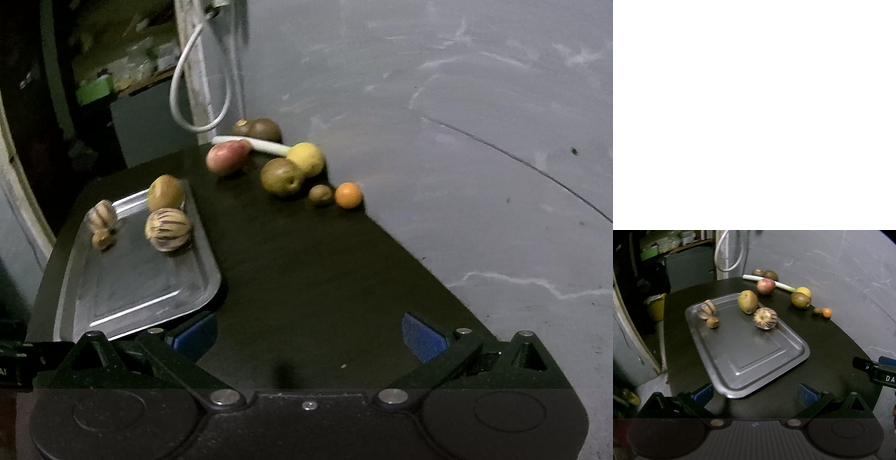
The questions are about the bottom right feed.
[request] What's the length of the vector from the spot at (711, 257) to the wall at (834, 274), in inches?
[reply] 40.5 inches
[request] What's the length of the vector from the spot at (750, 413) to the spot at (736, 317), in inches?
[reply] 9.7 inches
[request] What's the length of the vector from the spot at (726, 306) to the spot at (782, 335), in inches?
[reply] 7.3 inches
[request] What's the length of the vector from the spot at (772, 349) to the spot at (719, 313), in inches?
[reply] 7.3 inches
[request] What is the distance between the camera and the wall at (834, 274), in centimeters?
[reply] 30.5 centimeters
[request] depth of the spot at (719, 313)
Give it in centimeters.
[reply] 34.6 centimeters
